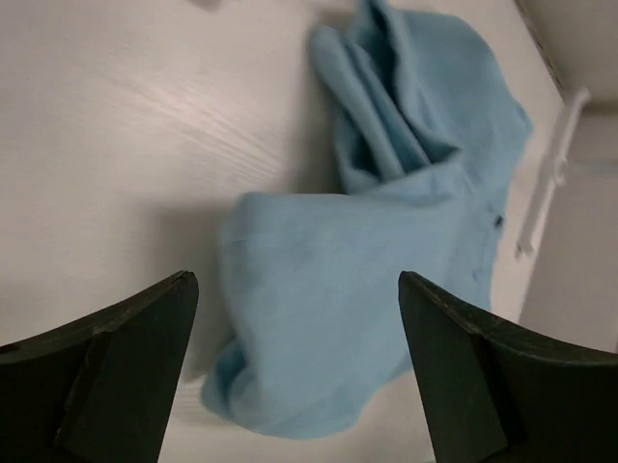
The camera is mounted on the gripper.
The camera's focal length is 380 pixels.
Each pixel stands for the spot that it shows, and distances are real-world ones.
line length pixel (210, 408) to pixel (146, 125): 21 cm
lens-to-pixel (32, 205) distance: 21 cm
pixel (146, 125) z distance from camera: 24 cm
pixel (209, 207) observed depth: 28 cm
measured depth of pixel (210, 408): 29 cm
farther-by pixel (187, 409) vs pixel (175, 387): 17 cm
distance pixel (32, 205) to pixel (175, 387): 16 cm
